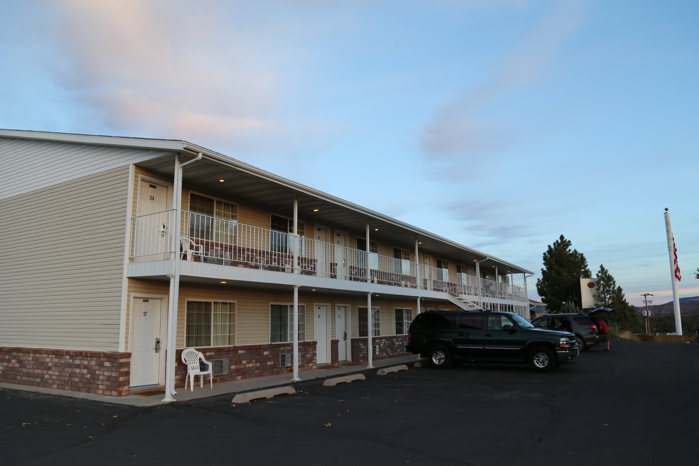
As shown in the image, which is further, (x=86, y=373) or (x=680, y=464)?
(x=86, y=373)

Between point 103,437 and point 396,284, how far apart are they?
14.8 m

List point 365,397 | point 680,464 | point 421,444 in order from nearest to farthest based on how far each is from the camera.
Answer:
point 680,464 → point 421,444 → point 365,397

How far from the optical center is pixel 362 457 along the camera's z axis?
652 centimetres

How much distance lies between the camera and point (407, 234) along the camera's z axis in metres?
22.2

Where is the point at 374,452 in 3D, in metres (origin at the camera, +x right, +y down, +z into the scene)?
(0.34, 2.94, 6.75)

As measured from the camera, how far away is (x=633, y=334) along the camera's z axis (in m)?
30.5

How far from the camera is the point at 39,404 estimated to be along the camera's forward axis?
417 inches

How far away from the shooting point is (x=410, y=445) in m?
7.13

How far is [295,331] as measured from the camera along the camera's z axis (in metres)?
14.3

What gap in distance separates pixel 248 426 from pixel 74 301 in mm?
7139

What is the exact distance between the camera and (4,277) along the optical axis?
1506cm

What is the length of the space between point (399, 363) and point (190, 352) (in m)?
8.73

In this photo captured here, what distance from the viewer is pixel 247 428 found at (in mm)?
8236

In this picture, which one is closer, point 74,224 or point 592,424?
point 592,424

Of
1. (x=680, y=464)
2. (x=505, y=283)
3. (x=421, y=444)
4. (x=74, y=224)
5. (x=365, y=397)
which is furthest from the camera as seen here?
(x=505, y=283)

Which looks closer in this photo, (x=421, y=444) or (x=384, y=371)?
(x=421, y=444)

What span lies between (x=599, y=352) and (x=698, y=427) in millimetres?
13842

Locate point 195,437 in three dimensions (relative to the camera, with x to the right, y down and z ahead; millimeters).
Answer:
(-2330, 3090, 7616)

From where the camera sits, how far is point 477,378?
1394cm

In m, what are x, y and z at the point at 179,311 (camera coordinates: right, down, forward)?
(-4.42, 2.05, 13.07)

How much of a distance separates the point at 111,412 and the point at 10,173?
1010cm

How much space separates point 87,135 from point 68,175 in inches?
57.7
